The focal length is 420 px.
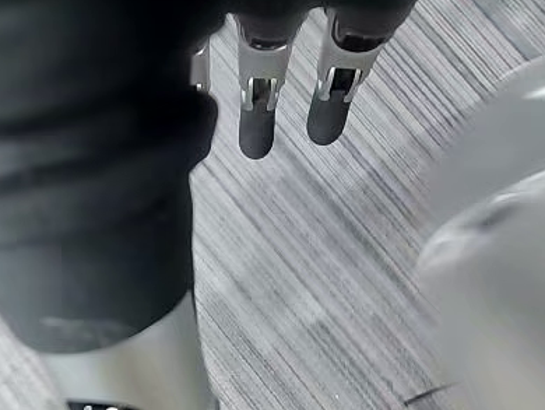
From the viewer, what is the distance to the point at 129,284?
0.068 meters

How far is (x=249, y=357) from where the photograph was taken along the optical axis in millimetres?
613

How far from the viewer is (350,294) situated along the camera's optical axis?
21.73 inches

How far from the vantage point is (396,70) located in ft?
1.635

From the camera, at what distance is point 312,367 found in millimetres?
584

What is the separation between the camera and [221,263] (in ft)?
1.983

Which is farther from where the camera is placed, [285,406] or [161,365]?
[285,406]

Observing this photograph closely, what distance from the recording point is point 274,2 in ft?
0.234

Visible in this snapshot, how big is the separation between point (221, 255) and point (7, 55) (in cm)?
56.5

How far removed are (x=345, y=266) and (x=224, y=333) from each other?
21.2cm

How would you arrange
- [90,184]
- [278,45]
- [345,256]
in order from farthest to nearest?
[345,256], [278,45], [90,184]

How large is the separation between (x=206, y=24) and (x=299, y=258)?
51.5cm

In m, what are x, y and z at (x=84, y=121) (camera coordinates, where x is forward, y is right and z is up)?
(0.054, -0.025, 0.011)

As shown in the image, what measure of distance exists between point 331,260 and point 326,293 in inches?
1.75

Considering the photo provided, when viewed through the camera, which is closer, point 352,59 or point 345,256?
point 352,59

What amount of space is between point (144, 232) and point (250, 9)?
0.041m

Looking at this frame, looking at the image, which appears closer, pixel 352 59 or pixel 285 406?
pixel 352 59

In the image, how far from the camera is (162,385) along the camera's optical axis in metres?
0.078

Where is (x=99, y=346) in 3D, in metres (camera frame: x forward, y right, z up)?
(0.070, -0.030, -0.024)

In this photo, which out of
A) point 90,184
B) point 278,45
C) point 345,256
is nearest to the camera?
point 90,184

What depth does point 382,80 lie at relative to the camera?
0.504m

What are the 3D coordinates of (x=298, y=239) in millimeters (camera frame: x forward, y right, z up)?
(562, 33, -46)
